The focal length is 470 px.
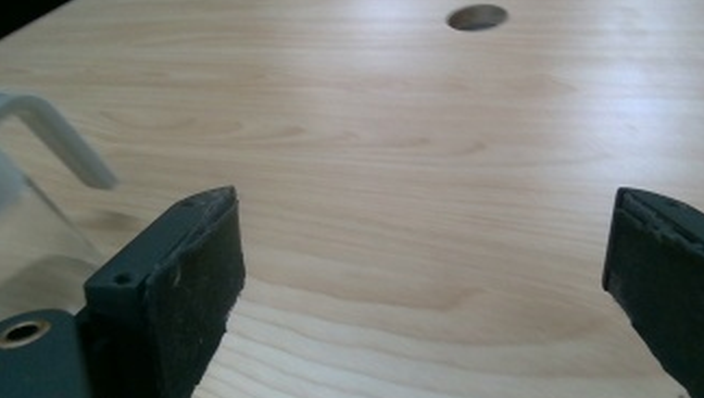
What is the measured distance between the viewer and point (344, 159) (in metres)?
0.28

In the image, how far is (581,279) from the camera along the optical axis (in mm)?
191

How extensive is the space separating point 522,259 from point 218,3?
1.511 ft

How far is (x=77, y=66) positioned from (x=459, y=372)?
0.48m

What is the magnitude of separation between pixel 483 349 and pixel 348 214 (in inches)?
3.92

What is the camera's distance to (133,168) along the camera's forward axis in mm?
328

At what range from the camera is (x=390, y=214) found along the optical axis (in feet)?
0.80

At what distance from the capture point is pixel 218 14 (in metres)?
0.50

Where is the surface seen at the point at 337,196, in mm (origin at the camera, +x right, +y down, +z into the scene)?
(-7, -1, 260)

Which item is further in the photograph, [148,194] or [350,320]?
[148,194]

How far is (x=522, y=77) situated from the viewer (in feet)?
0.98

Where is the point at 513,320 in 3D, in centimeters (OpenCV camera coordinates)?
(6.5, 4.9, 18.6)

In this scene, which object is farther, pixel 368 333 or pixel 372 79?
pixel 372 79

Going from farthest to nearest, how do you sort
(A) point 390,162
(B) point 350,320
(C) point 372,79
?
(C) point 372,79, (A) point 390,162, (B) point 350,320

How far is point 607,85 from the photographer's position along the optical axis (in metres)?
0.27

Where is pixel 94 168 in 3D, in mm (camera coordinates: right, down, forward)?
(-139, -17, 265)

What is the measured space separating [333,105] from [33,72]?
1.163 ft

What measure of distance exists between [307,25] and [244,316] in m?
0.30

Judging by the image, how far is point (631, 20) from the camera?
1.032ft

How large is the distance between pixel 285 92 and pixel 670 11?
281 millimetres

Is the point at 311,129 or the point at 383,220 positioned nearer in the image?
the point at 383,220

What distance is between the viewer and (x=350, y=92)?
1.090 ft

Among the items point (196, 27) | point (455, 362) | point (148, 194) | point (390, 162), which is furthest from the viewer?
point (196, 27)
